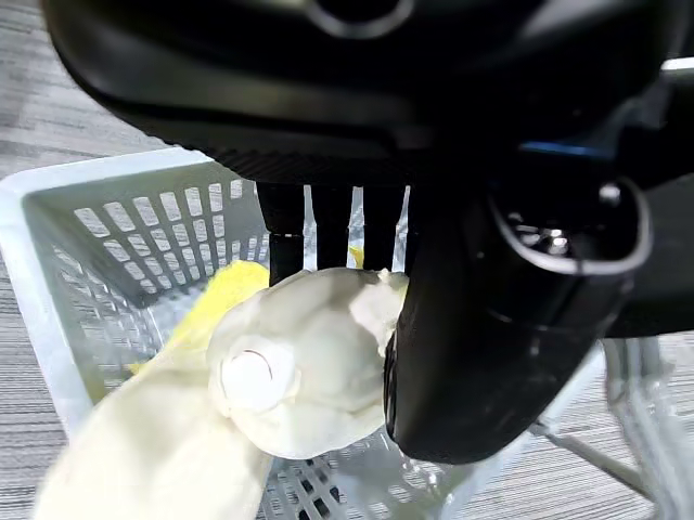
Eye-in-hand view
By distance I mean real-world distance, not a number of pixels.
The direct distance between the spot at (x=352, y=124) and the spot at (x=451, y=440) works out to 6.9 centimeters.
The direct distance between the spot at (x=182, y=69) and the spot at (x=421, y=284) works out to 5.1 centimeters.
The direct distance between the spot at (x=281, y=261) and the spot at (x=320, y=429) works out to 7.0 centimeters.
Given the spot at (x=352, y=124) and the spot at (x=451, y=440), the farther one from the lens is the spot at (x=451, y=440).
Comparing how far the spot at (x=281, y=261) and the spot at (x=320, y=429) are from the camera, the nearer is the spot at (x=320, y=429).
The spot at (x=182, y=69) has a depth from the camera of 4.5 centimeters.
The distance from the camera to the spot at (x=421, y=284) is 6.4 centimeters.
